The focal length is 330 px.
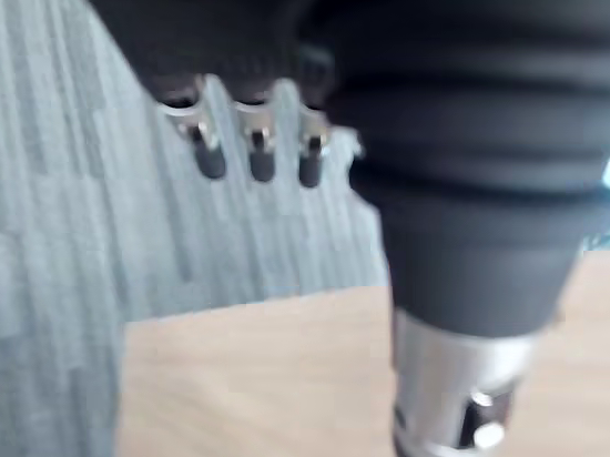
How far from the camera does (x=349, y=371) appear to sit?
223mm

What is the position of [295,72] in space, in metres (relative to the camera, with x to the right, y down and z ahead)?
(-0.002, -0.029, 0.065)

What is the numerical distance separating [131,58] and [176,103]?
0.124ft

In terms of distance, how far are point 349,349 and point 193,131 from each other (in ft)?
0.56

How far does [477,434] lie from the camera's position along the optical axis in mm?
66

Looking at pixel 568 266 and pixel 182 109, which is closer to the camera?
pixel 568 266

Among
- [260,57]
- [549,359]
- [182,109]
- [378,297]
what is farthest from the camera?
[378,297]

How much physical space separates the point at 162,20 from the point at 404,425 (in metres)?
0.10

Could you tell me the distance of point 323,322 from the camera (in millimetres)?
250

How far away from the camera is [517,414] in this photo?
14.7 cm

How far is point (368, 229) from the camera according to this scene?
3.736 ft

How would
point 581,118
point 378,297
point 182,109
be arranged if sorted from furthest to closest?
point 378,297 → point 182,109 → point 581,118

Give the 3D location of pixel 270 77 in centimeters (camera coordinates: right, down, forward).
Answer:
(-0.7, -3.0, 6.9)

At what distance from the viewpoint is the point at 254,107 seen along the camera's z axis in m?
0.12

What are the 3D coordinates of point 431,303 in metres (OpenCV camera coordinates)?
(0.021, 0.012, 0.054)

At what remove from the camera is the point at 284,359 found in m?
0.28

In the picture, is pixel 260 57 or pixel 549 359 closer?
pixel 260 57

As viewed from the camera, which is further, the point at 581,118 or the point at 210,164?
the point at 210,164

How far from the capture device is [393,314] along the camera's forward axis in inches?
2.52

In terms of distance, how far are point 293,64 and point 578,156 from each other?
4.7 centimetres

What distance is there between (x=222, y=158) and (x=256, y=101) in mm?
50

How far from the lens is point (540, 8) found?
3.7 centimetres

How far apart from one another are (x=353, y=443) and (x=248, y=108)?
8.25 inches
